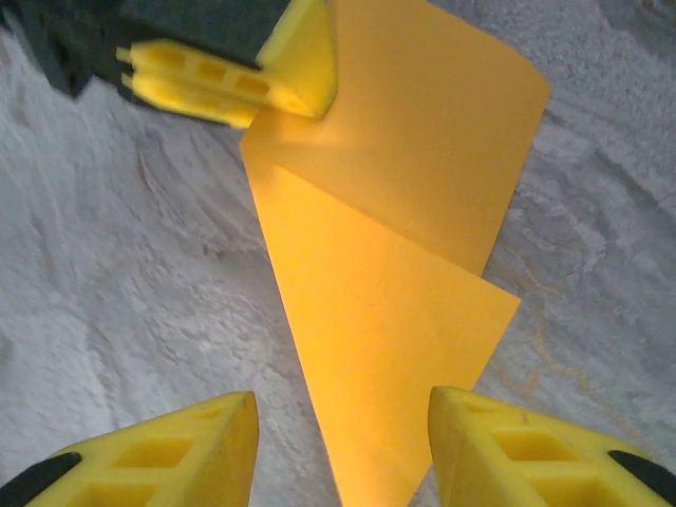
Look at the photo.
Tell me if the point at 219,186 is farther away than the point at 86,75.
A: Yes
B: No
A
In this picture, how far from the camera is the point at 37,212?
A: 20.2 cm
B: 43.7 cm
A
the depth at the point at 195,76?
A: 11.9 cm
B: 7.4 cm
A
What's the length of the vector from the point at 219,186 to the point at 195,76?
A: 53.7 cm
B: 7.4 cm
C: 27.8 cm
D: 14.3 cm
B
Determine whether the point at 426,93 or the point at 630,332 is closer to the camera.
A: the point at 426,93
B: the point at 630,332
B
